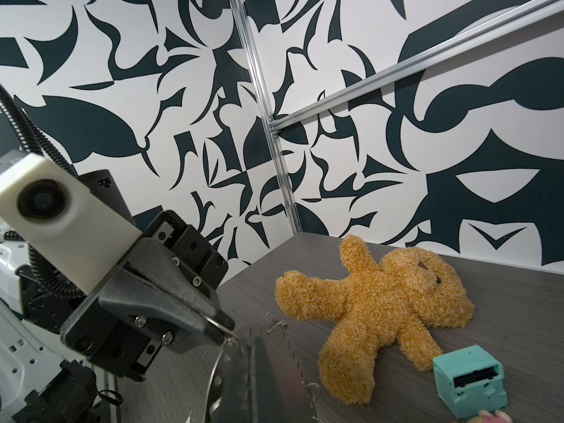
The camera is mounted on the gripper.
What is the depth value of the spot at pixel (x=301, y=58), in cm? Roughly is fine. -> The spot at pixel (x=301, y=58) sits about 74 centimetres away.
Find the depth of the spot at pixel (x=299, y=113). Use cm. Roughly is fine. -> The spot at pixel (x=299, y=113) sits about 79 centimetres away.
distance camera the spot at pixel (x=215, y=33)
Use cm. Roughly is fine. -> It's about 79 centimetres away.
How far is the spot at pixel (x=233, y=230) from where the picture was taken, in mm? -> Around 857 millimetres.
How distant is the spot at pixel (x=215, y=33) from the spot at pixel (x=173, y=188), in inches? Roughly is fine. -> Best guess: 20 inches.
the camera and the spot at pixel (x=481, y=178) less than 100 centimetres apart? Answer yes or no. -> Yes
